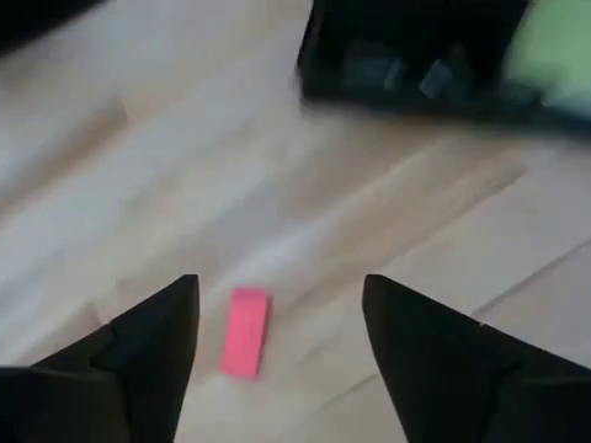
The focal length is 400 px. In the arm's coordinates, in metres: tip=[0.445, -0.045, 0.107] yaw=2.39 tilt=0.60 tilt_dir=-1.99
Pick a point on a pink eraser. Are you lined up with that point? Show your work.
Pink eraser: at (245, 331)
Spot straight below the gripper: (312, 303)
Offset right in the image: about -0.037 m
Offset up in the image: about -0.015 m
Image right, in the arm's axes = (cos(yaw), sin(yaw)) = (cos(2.39), sin(2.39)) = (-0.731, 0.683)
Image up, in the arm's axes = (-sin(yaw), cos(yaw)) = (-0.683, -0.731)
Move = offset right * image right + offset up * image up = -0.037 * (-0.731, 0.683) + (-0.015) * (-0.683, -0.731) = (0.037, -0.014) m
Target = tip + move = (0.445, -0.045) + (0.037, -0.014) = (0.482, -0.059) m
Length of the move = sqrt(0.037^2 + (-0.014)^2) = 0.040 m
Lined up (within 0.02 m)? 0.040 >= 0.02, so no
